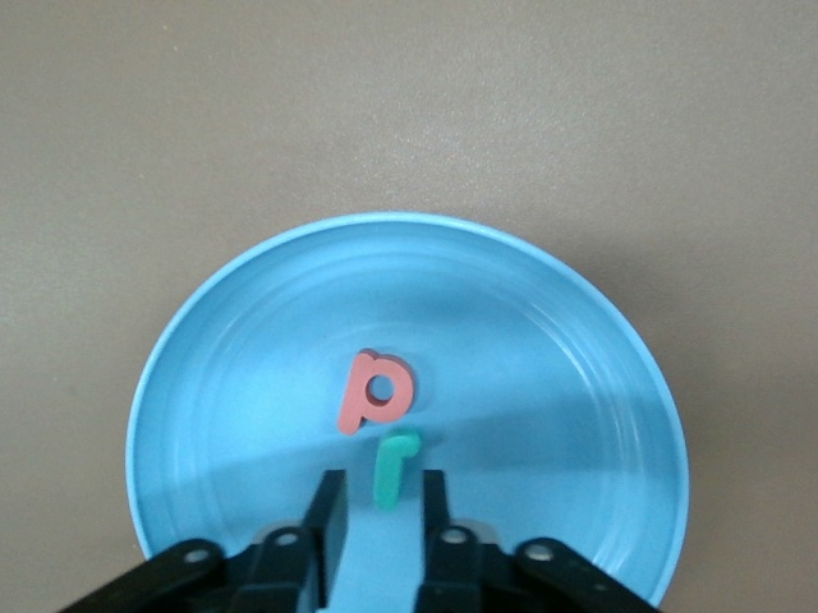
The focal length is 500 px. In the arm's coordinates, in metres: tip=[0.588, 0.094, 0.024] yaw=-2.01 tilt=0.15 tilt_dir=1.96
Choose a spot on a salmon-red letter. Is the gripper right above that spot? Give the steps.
Salmon-red letter: at (375, 393)
Where the gripper would land: (390, 468)
Error right in the image ≈ -0.006 m
Error up in the image ≈ 0.027 m
Image right, in the arm's axes = (cos(yaw), sin(yaw)) = (cos(-2.01), sin(-2.01)) = (-0.425, -0.905)
Image up, in the arm's axes = (-sin(yaw), cos(yaw)) = (0.905, -0.425)
Move = error right × image right + error up × image up = -0.006 × (-0.425, -0.905) + 0.027 × (0.905, -0.425) = (0.027, -0.006) m
Goal = tip + move = (0.588, 0.094) + (0.027, -0.006) = (0.615, 0.088) m
Distance to move = √(0.027² + (-0.006)²) = 0.028 m
Lined up (within 0.02 m)? 0.028 ≥ 0.02, so no
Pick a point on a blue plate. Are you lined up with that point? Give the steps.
Blue plate: at (537, 359)
Where the gripper would land: (390, 468)
Error right in the image ≈ 0.052 m
Error up in the image ≈ 0.041 m
Image right, in the arm's axes = (cos(yaw), sin(yaw)) = (cos(-2.01), sin(-2.01)) = (-0.425, -0.905)
Image up, in the arm's axes = (-sin(yaw), cos(yaw)) = (0.905, -0.425)
Move = error right × image right + error up × image up = 0.052 × (-0.425, -0.905) + 0.041 × (0.905, -0.425) = (0.015, -0.064) m
Goal = tip + move = (0.588, 0.094) + (0.015, -0.064) = (0.603, 0.030) m
Distance to move = √(0.015² + (-0.064)²) = 0.066 m
Lined up (within 0.02 m)? 0.066 ≥ 0.02, so no
